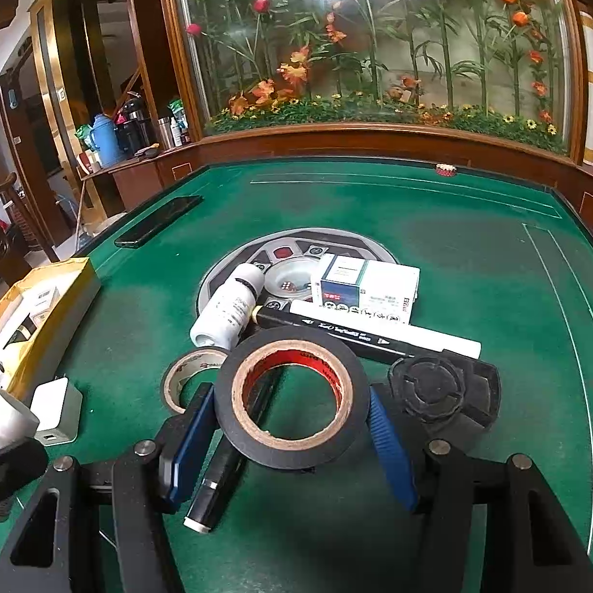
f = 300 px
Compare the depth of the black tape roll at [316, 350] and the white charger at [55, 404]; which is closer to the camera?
the black tape roll

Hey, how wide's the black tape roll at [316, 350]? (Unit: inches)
roughly 2.4 in

